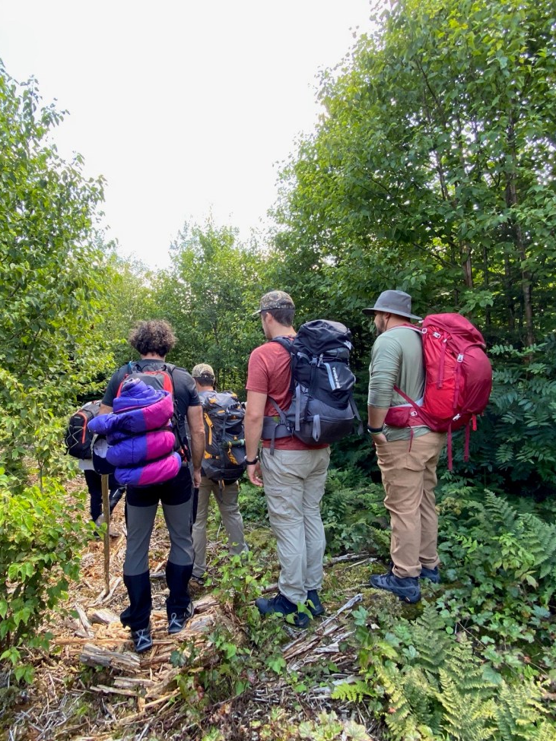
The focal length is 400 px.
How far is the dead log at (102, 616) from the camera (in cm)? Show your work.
Edge pixels: (89, 617), (118, 615)
Real size ~ 24.4 cm
Apparent size = sqrt((118 - 89)**2 + (617 - 615)**2) = 29 px
Distance from the camera = focal length * real size / apparent size = 400 * 24.4 / 29 = 336.6 cm
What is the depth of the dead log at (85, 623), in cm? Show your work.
Edge pixels: (77, 604), (91, 637)
Real size ~ 28.6 cm
Apparent size = sqrt((91 - 77)**2 + (637 - 604)**2) = 36 px
Distance from the camera = focal length * real size / apparent size = 400 * 28.6 / 36 = 317.8 cm
